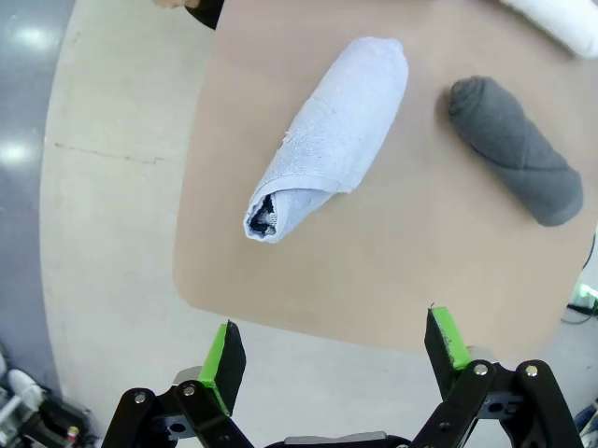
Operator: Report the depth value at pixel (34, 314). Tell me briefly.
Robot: I'd estimate 59.0 in.
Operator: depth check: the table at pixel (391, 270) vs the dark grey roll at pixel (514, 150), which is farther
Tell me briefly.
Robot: The table is deeper.
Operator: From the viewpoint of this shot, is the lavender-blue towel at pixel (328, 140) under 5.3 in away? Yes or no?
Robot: no
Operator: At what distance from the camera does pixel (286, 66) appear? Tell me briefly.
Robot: Approximately 13.6 in.
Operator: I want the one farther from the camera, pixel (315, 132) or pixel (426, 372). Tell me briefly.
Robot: Pixel (426, 372) sits farther back.
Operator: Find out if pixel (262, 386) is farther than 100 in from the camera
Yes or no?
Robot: no
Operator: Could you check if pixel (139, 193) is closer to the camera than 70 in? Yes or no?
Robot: yes
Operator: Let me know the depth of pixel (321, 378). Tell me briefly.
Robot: Around 59.7 in.
